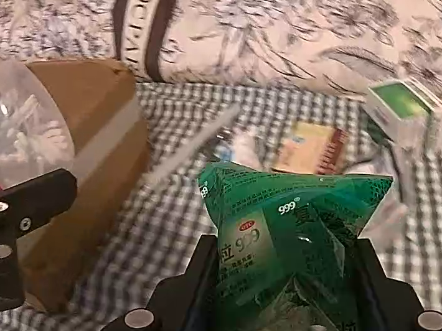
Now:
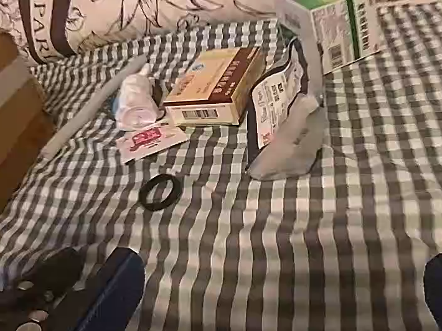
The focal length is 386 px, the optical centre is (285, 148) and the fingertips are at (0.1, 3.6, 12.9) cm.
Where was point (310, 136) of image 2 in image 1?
[391, 225]
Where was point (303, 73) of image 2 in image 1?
[393, 175]
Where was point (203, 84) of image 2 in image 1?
[306, 158]
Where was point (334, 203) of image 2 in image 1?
[401, 276]
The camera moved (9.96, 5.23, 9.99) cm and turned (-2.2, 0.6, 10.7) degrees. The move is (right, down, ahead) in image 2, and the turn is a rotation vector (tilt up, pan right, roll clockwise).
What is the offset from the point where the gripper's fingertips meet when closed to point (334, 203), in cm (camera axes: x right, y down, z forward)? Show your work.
In image 1: (401, 276)
Lens distortion: too large to triangulate
Estimated depth ~ 26.3 cm
Right of the camera = (x - centre x) * depth / focal length = (334 - 285) * 26.3 / 386 = 3.3 cm
Down from the camera = (y - centre y) * depth / focal length = (203 - 148) * 26.3 / 386 = 3.7 cm
From the fingertips = (right, down, depth) - fingertips = (3.3, 3.7, 26.3) - (0.1, 3.6, 12.9) = (3.2, 0.1, 13.4) cm
Between the fingers? no
